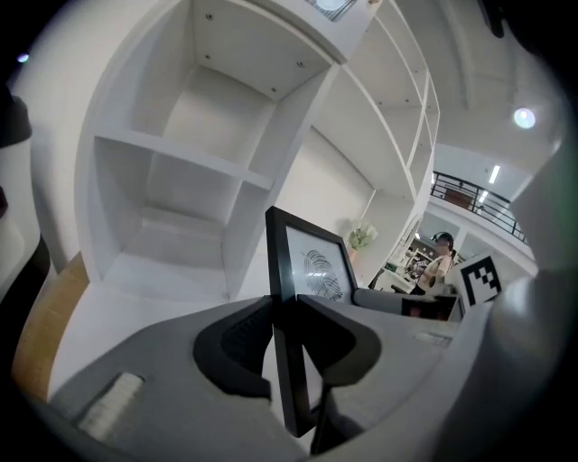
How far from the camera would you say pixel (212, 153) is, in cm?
32.4 cm

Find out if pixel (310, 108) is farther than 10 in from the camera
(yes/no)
no

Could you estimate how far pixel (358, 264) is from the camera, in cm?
71.8 cm

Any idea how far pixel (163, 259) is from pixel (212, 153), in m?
0.301 m

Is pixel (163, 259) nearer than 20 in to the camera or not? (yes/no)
yes

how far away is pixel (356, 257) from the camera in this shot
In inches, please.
29.0 in

